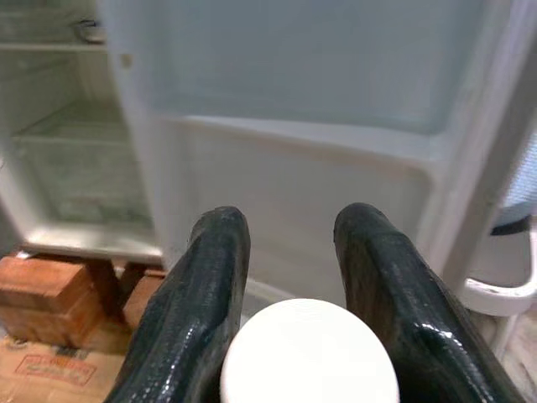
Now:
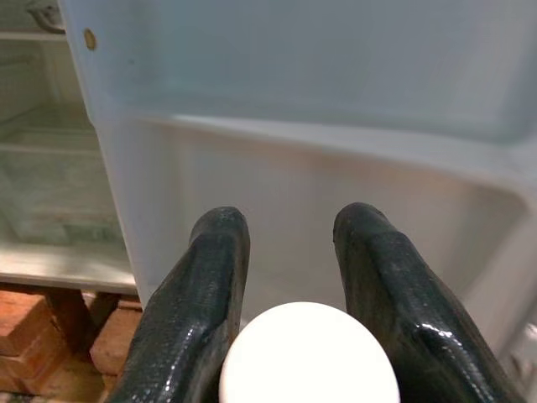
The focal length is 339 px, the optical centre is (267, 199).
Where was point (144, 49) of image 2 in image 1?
[166, 65]
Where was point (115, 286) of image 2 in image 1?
[142, 257]
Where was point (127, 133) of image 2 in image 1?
[154, 129]
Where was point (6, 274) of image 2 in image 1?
[52, 247]
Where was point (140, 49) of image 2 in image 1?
[163, 65]
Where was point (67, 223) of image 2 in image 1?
[100, 204]
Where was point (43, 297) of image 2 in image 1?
[82, 266]
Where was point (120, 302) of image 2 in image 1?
[146, 271]
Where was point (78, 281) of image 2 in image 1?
[111, 253]
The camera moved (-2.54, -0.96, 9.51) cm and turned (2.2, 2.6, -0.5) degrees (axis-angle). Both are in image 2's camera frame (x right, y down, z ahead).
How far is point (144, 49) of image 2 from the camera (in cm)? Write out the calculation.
In image 1: (166, 65)
Lens distortion: small
Without the rotation = (166, 65) rotated by (-2.2, -2.6, 0.5) degrees = (152, 77)
Disparity in y = 77 - 49 = 28 px
Pixels from centre = 77 - 199 = -122 px
Depth = (focal length × move down - pixels from centre × move ahead) / disparity = (339 × (-0.96) - (-122) × 9.51) / 28 = (-325.44 - (-1160.22)) / 28 = 834.78 / 28 = 29.8 cm
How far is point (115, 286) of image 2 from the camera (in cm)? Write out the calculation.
In image 1: (142, 257)
Lens distortion: small
Without the rotation = (142, 257) rotated by (-2.2, -2.6, 0.5) degrees = (123, 270)
Disparity in y = 270 - 286 = -16 px
Pixels from centre = 270 - 199 = 71 px
Depth = (focal length × move down - pixels from centre × move ahead) / disparity = (339 × (-0.96) - 71 × 9.51) / (-16) = (-325.44 - 675.21) / (-16) = -1000.65 / (-16) = 62.5 cm
